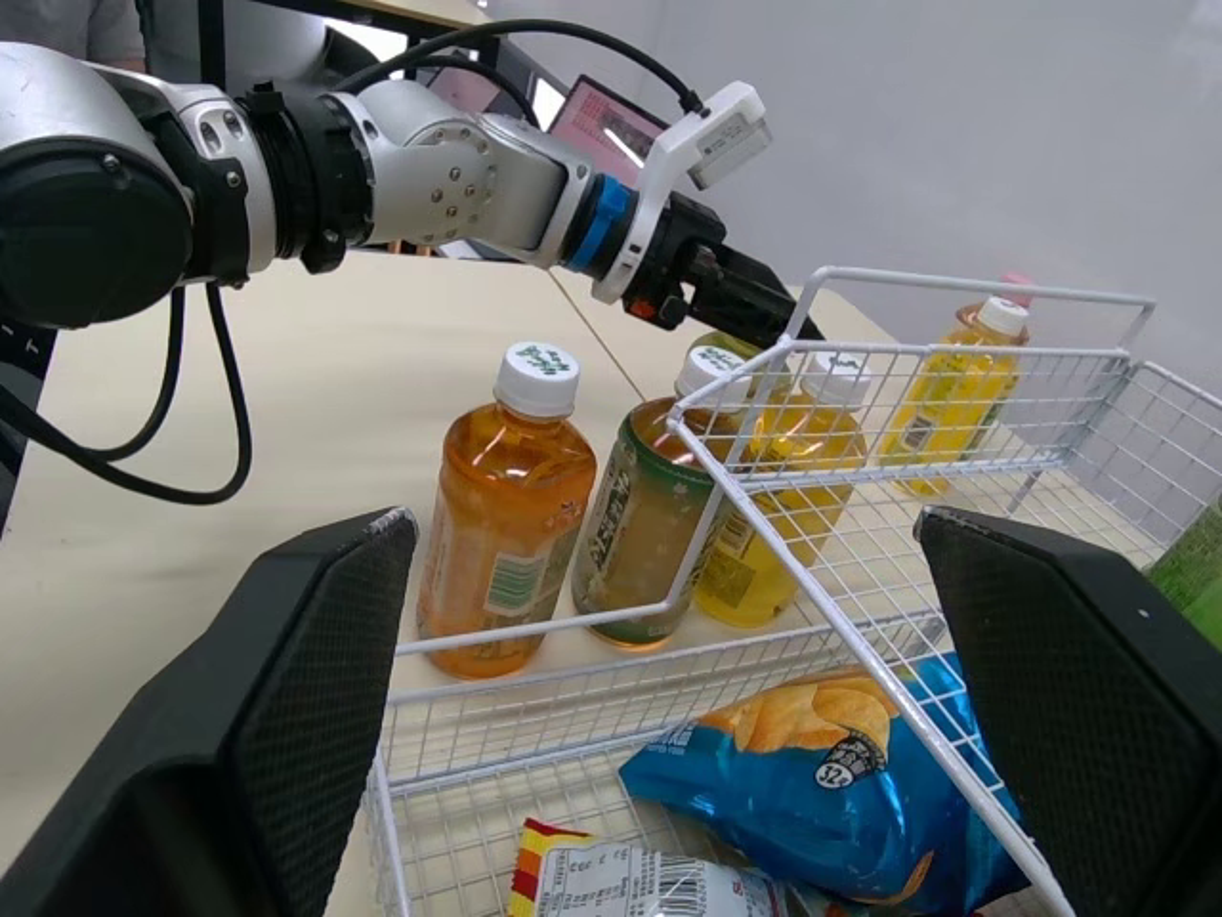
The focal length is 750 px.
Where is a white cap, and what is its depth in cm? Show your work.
Location: (537, 381)
Opposite edges: (499, 372), (578, 387)
Apparent span = √((578 − 499)² + (387 − 372)²) = 80 px
True span ≈ 2.9 cm
Distance = focal length × true span / apparent span = 750 × 2.9 / 80 = 27.2 cm
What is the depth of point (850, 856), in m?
0.204
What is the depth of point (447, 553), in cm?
29.9
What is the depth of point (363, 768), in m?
0.082
